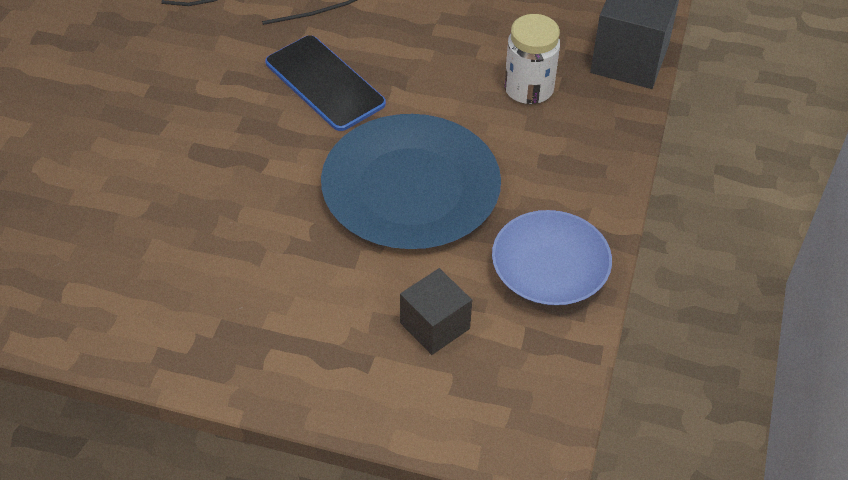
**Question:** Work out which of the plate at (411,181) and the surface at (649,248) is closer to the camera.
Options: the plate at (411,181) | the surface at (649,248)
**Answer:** the plate at (411,181)

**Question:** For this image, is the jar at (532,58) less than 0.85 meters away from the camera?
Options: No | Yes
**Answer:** No

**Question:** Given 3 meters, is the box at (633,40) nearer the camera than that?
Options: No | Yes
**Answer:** Yes

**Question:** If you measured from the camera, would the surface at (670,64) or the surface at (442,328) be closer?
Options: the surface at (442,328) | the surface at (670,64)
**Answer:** the surface at (442,328)

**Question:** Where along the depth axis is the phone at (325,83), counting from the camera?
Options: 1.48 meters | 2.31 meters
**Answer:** 1.48 meters

